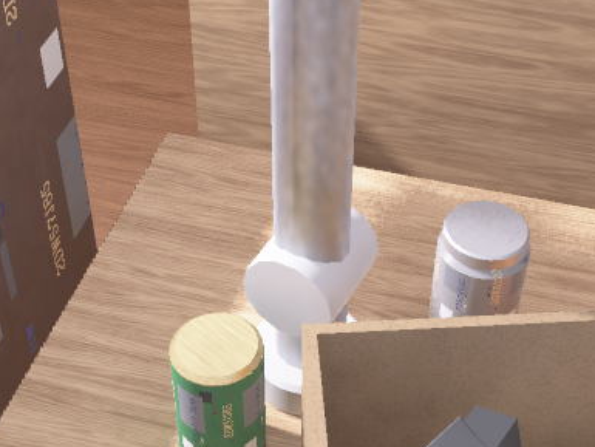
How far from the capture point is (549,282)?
0.990m

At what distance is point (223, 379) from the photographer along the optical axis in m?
0.756

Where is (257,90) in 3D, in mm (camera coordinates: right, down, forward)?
(-44, -147, 1222)

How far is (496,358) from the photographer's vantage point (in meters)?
0.749

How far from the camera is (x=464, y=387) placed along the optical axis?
0.769 metres

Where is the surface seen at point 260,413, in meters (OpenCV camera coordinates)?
(-0.027, 0.138, 0.808)

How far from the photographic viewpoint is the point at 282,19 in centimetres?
66.1

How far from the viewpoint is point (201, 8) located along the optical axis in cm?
116.8

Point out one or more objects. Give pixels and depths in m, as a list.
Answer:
- can (218, 392): 0.760 m
- jar (479, 262): 0.849 m

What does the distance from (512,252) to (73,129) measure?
0.538 meters

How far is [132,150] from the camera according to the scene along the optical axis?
90.09 inches

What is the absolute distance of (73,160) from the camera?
119.8 cm

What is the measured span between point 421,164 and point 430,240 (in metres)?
0.217

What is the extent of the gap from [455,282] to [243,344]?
19.2cm
